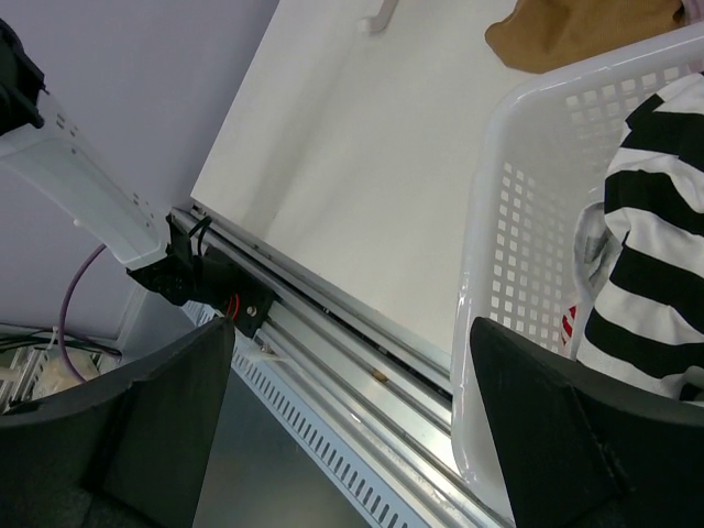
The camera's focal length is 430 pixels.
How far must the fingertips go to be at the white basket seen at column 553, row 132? 22.8 cm
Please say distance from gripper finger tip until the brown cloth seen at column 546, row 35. 35.8 cm
